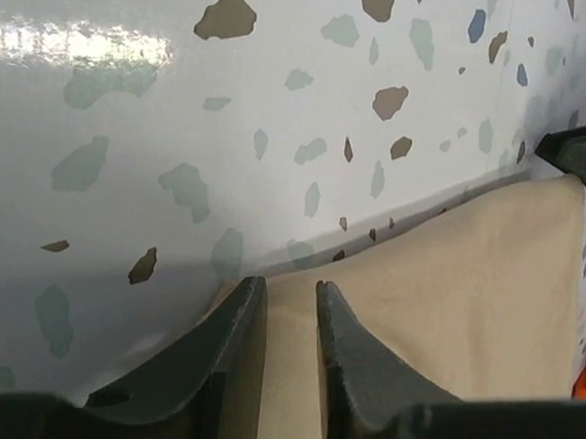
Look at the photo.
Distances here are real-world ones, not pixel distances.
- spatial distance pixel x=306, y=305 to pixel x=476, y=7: 0.146m
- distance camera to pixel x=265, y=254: 0.167m
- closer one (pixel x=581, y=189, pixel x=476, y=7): Pixel x=476, y=7
